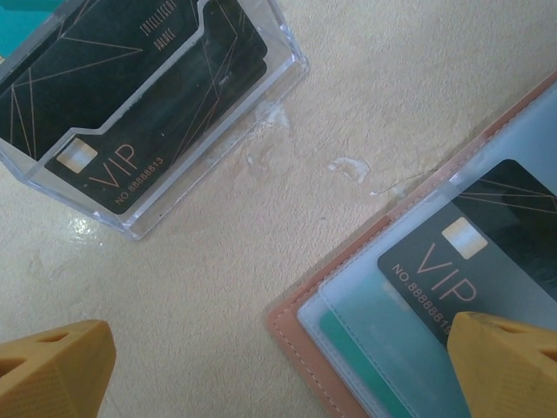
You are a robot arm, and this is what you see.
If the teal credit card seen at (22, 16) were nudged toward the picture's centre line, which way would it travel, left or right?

right

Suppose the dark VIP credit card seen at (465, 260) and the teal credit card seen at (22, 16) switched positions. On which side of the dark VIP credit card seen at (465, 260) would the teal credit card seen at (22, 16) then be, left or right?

right

